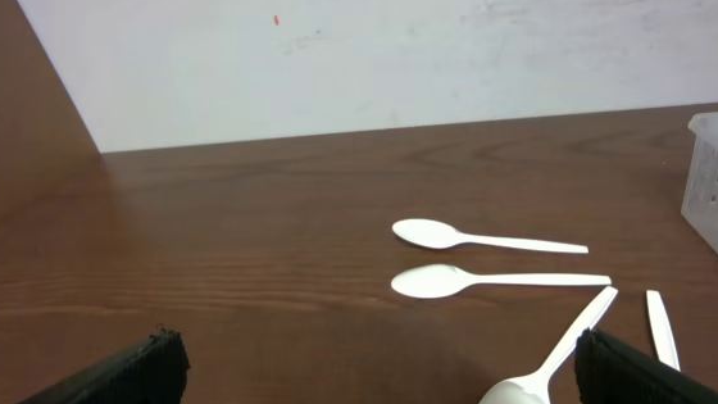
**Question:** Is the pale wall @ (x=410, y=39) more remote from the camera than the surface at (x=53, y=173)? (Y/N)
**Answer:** N.

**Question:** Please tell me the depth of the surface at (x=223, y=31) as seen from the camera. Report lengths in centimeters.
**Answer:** Looks like 55.6 cm.

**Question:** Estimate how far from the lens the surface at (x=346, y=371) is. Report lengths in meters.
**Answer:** Around 0.282 m.

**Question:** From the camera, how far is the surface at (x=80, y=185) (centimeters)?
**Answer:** Estimated at 60.6 cm.

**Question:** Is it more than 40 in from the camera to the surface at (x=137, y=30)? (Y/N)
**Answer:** N.

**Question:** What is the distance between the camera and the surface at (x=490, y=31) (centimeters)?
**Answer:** It's about 51.0 cm away.

